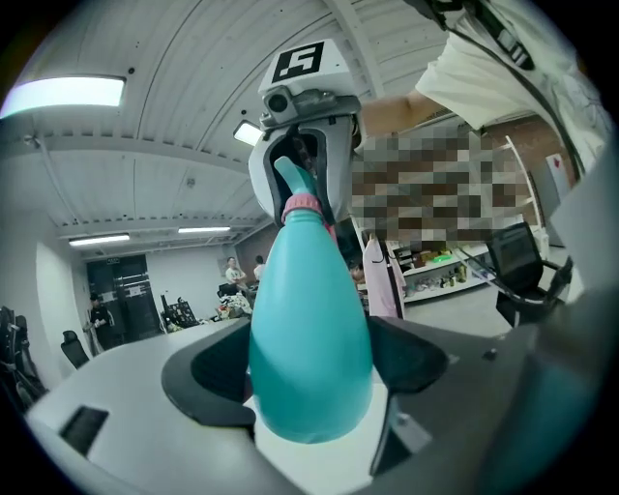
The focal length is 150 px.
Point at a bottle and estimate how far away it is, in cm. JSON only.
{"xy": [310, 351], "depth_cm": 7.2}
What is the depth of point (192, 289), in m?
3.751
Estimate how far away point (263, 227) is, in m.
4.364
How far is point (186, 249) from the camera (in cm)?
388.3
